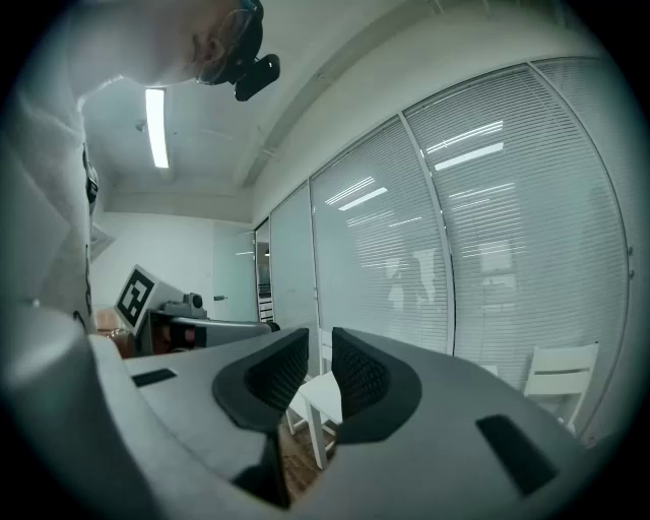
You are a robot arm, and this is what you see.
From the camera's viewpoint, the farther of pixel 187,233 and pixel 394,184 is pixel 187,233.
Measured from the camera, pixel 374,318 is 1.0 metres away.
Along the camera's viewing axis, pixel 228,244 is 2.9 metres out.
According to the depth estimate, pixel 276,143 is 2.4 metres from the camera.
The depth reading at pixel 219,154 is 2.3 metres.
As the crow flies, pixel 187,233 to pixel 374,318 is 3.4 metres.
